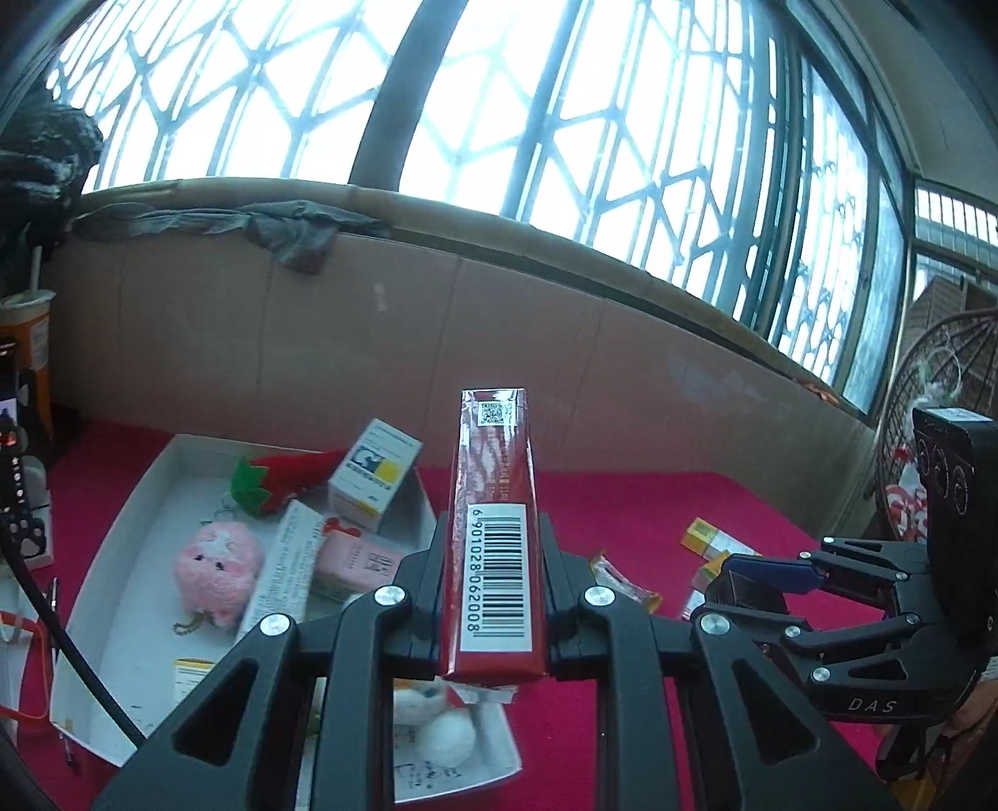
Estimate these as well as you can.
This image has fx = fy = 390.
A laser rangefinder at the camera fires one pulse that strikes both the pink plush and the red strawberry toy. Does the reflection off the pink plush come back earlier? -> Yes
Pulling the red strawberry toy toward the side edge of the photo it's farthest from: left or right? -> Right
Is the red strawberry toy most distant from the left or right edge of the photo? -> Right
